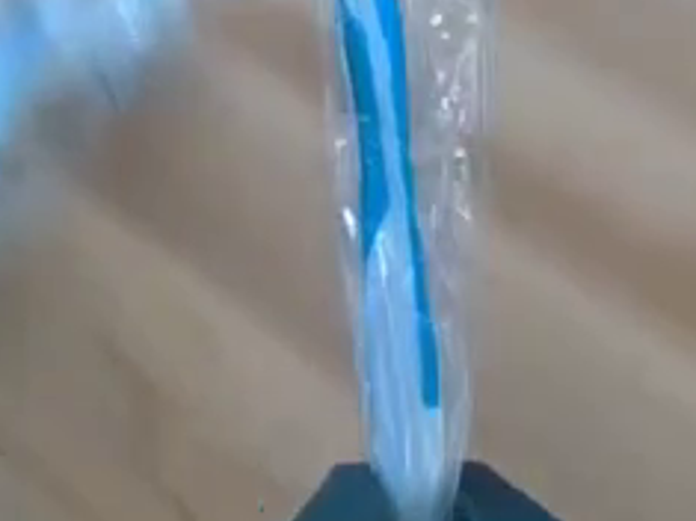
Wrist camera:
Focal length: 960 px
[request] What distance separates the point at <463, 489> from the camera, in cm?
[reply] 9.4 cm
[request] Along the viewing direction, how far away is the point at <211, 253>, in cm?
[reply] 16.6 cm
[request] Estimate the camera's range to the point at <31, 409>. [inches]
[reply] 5.9 in
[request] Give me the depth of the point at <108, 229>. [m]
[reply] 0.168 m
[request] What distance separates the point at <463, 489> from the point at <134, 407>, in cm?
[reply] 7.3 cm
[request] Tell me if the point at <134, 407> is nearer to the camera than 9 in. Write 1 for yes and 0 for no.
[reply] 1
